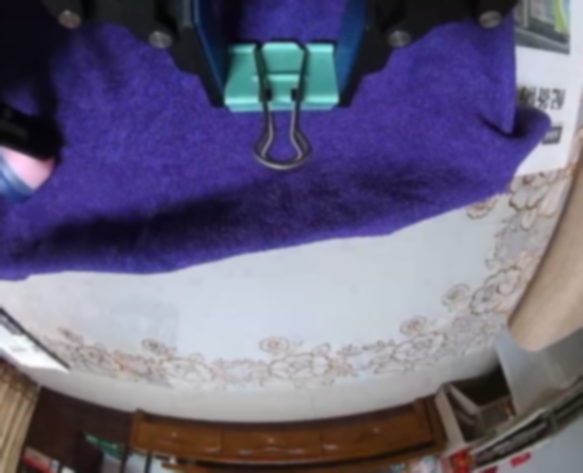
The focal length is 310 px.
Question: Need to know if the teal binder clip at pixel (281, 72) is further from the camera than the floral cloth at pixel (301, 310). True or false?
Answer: false

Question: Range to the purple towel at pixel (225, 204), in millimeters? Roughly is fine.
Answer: 134 millimetres

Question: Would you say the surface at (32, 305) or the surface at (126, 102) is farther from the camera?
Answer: the surface at (32, 305)

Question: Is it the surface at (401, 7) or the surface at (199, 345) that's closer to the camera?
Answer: the surface at (401, 7)

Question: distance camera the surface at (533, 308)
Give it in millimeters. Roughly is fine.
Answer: 226 millimetres

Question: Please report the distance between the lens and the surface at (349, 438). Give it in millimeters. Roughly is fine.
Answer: 1436 millimetres

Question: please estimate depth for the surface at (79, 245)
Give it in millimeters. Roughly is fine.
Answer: 137 millimetres

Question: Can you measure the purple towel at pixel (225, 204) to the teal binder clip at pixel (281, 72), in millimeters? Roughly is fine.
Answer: 62 millimetres

